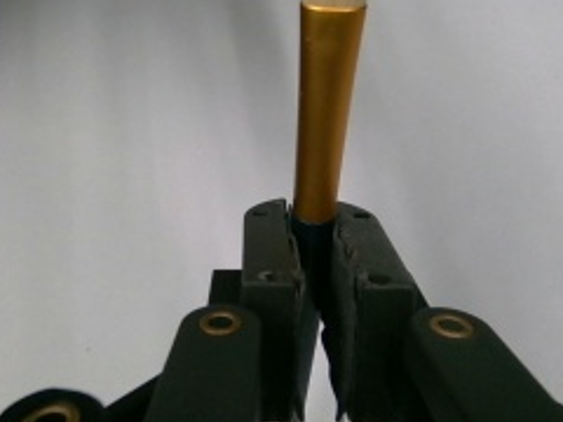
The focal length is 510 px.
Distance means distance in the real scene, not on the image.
distance from the spot at (538, 48) to the spot at (90, 357): 24 cm
camera-to-makeup brush seen at (327, 120) distance: 8 cm
line length the spot at (503, 289) to the makeup brush seen at (327, 120): 14 cm
estimated depth of the spot at (287, 36): 25 cm
